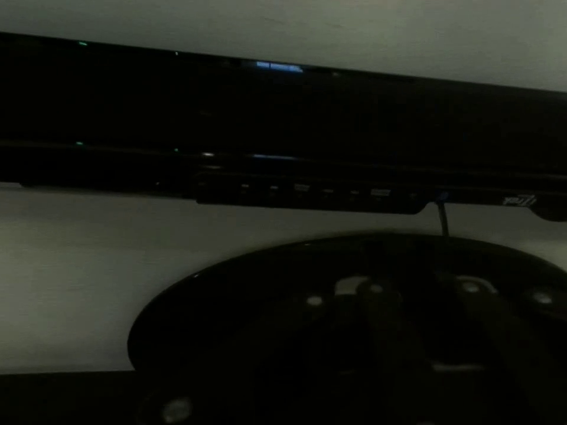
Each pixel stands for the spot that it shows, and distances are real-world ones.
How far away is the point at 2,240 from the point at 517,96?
13.26 inches

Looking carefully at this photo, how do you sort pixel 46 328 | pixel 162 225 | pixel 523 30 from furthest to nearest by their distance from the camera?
pixel 46 328 → pixel 162 225 → pixel 523 30

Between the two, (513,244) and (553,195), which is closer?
(553,195)

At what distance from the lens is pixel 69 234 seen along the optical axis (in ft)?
1.03

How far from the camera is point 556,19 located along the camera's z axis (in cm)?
24.8

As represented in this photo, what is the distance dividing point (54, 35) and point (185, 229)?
0.456 ft

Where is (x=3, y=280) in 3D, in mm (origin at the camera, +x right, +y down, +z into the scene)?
(-199, 49, 331)

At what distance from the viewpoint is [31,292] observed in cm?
33.8

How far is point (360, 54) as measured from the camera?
0.26m

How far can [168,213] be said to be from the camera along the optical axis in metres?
0.31

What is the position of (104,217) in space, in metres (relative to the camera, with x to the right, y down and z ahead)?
(-0.121, 0.003, 0.308)

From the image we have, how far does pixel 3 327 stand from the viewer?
13.96 inches

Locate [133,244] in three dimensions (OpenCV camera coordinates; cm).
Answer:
(-10.6, 2.3, 32.0)

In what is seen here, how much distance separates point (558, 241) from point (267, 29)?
0.28 metres

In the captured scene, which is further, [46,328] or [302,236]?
[46,328]

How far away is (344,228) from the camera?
0.32 meters

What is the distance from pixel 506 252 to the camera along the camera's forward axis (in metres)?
0.33

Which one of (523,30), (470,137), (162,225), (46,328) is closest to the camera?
(470,137)

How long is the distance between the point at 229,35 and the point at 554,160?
18.9 cm

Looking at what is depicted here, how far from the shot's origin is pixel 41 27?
24.8 cm

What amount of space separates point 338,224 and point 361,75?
0.426 feet

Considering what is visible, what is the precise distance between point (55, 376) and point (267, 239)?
177 millimetres

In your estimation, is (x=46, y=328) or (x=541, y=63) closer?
(x=541, y=63)
